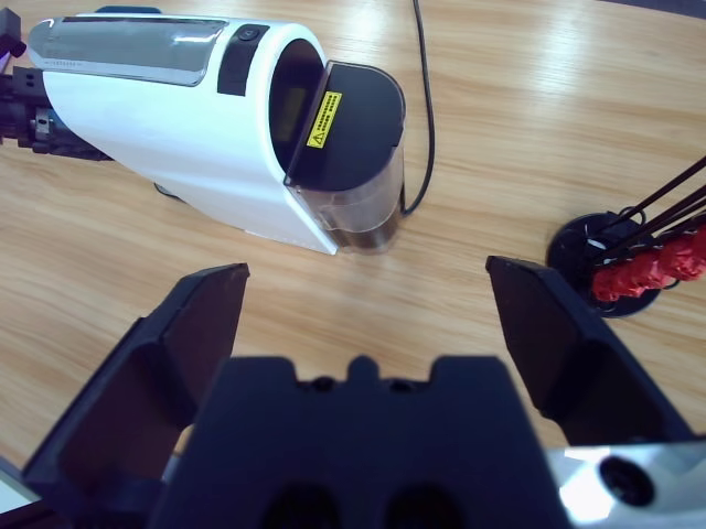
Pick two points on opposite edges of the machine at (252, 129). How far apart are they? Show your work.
Physical size ≈ 35.9 cm
Endpoints: (74, 133), (433, 126)
Size in the image = sqrt((433 - 74)^2 + (133 - 126)^2) = 359 px
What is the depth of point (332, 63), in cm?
24.4
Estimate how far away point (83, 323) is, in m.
0.424
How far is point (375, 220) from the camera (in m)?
0.290
